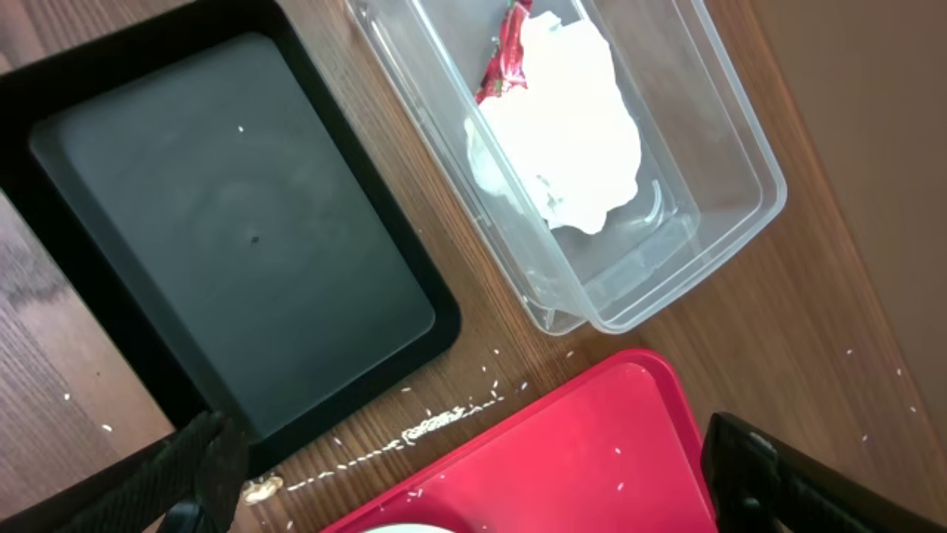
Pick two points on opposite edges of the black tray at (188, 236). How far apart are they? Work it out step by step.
Physical span ≈ 27.7 cm
Opposite edges: (101, 39), (349, 412)
Span in pixels = √((349 - 101)² + (412 - 39)²) = 448 px
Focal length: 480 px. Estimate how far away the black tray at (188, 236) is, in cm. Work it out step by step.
Distance = focal length × physical span / span in pixels = 480 × 27.7 / 448 = 29.7 cm
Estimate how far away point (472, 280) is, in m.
0.380
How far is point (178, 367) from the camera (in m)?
0.316
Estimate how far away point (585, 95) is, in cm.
37.0
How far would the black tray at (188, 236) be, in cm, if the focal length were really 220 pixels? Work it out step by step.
Distance = focal length × physical span / span in pixels = 220 × 27.7 / 448 = 13.6 cm
